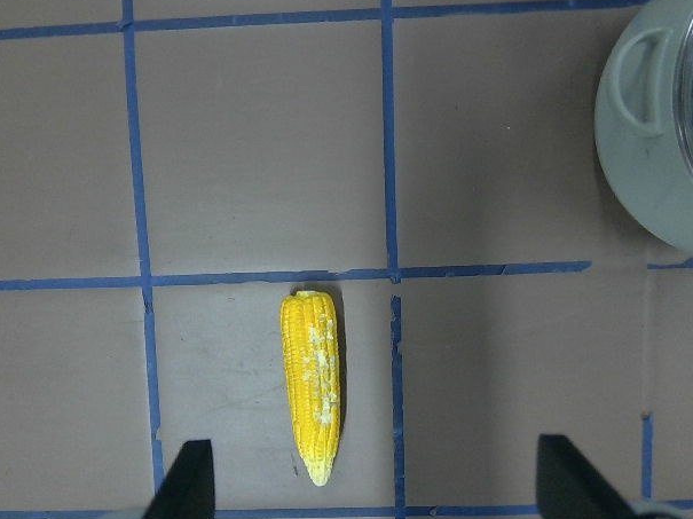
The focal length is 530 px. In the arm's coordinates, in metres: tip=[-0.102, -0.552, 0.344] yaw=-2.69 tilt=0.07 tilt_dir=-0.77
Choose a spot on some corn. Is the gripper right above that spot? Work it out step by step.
Corn: at (307, 312)
Spot straight below the gripper: (354, 302)
Error right in the image ≈ -0.042 m
Error up in the image ≈ -0.003 m
Image right, in the arm's axes = (cos(yaw), sin(yaw)) = (cos(-2.69), sin(-2.69)) = (-0.900, -0.436)
Image up, in the arm's axes = (-sin(yaw), cos(yaw)) = (0.436, -0.900)
Move = error right * image right + error up * image up = -0.042 * (-0.900, -0.436) + (-0.003) * (0.436, -0.900) = (0.036, 0.021) m
Goal = tip + move = (-0.102, -0.552) + (0.036, 0.021) = (-0.066, -0.531) m
Length of the move = sqrt(0.036^2 + 0.021^2) = 0.042 m
Lined up (within 0.02 m)? 0.042 >= 0.02, so no
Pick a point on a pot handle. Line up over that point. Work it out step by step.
Pot handle: at (648, 126)
Spot straight below the gripper: (354, 302)
Error right in the image ≈ 0.204 m
Error up in the image ≈ 0.137 m
Image right, in the arm's axes = (cos(yaw), sin(yaw)) = (cos(-2.69), sin(-2.69)) = (-0.900, -0.436)
Image up, in the arm's axes = (-sin(yaw), cos(yaw)) = (0.436, -0.900)
Move = error right * image right + error up * image up = 0.204 * (-0.900, -0.436) + 0.137 * (0.436, -0.900) = (-0.124, -0.212) m
Goal = tip + move = (-0.102, -0.552) + (-0.124, -0.212) = (-0.226, -0.764) m
Length of the move = sqrt((-0.124)^2 + (-0.212)^2) = 0.246 m
Lined up to begin with (within 0.02 m)? 0.246 >= 0.02, so no
